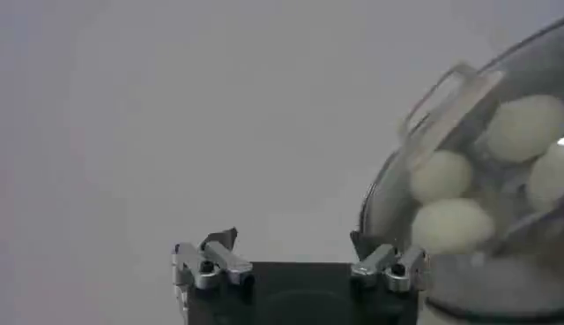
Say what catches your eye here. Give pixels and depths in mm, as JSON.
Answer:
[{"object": "lidded steamer", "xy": [388, 191], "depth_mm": 391}]

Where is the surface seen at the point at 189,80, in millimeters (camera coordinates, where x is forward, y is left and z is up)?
(635, 197, 179)

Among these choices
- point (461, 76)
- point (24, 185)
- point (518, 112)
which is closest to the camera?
point (518, 112)

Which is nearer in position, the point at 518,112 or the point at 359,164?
the point at 518,112

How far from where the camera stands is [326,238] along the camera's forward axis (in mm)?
666

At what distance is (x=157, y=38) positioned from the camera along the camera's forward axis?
620mm

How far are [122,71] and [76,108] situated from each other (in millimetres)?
129

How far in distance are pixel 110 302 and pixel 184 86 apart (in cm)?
53.8

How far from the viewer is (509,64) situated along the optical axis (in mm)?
337

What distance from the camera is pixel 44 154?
2.123 feet

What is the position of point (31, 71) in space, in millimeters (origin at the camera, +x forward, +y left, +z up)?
(608, 524, 191)

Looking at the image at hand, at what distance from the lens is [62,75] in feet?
2.01

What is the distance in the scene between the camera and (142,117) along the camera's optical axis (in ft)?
2.11

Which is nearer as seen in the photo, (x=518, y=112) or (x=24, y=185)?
(x=518, y=112)

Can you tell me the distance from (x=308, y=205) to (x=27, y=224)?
66.3cm

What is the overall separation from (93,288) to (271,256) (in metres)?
0.43

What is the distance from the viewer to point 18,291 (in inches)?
27.21

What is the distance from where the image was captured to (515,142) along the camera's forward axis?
0.31m
